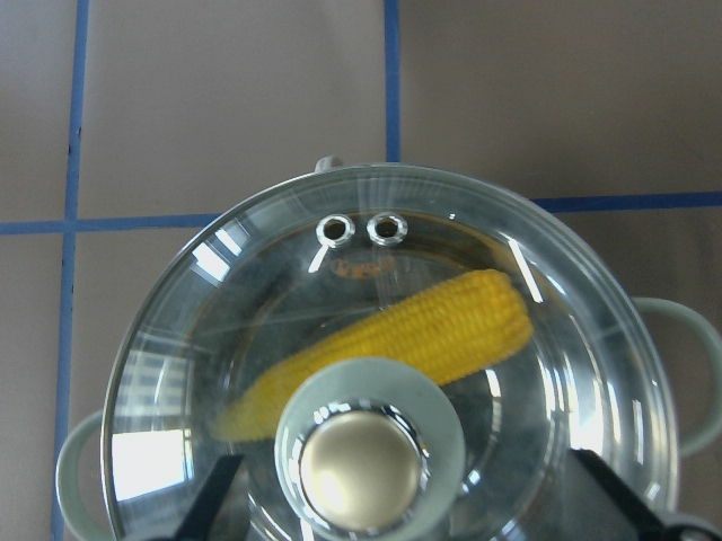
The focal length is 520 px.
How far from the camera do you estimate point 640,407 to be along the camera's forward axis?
0.217 m

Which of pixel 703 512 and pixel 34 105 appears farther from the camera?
pixel 34 105

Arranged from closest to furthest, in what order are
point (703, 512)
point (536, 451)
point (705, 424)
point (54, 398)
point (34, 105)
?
point (705, 424) → point (536, 451) → point (703, 512) → point (54, 398) → point (34, 105)

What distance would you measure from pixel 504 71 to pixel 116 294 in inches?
12.65

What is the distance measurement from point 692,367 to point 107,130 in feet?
1.456

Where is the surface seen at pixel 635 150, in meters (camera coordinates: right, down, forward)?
(0.181, -0.079, 0.352)

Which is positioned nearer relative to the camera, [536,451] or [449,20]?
[536,451]

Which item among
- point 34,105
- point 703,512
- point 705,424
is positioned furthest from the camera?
point 34,105

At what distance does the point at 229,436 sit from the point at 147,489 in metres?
0.048

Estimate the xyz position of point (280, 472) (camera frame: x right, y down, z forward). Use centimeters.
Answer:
(-3.1, 7.2, 18.2)

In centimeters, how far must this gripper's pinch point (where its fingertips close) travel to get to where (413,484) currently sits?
1.0

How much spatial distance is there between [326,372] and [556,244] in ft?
0.372

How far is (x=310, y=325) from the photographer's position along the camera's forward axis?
0.302m

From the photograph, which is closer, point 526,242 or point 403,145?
point 526,242

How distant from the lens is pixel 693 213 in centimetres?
34.4

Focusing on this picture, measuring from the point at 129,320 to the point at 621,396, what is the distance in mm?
320

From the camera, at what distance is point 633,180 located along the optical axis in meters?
0.350

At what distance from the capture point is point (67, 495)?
244 millimetres

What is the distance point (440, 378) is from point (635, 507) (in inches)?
5.85

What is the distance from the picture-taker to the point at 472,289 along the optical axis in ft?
0.869

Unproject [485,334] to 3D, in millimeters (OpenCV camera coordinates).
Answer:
(58, 33, 256)

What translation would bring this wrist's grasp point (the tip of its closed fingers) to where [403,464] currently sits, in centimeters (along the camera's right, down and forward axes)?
(0.0, 0.3, 0.5)

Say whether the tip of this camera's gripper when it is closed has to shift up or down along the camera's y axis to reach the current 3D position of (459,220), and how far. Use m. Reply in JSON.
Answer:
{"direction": "up", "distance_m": 0.082}

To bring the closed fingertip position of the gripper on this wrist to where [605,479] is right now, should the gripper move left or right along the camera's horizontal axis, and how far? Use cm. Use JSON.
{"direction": "right", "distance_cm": 4.7}

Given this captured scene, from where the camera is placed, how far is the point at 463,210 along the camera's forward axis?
23.7cm

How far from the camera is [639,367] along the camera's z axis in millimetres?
217

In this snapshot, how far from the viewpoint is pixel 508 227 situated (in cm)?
23.1
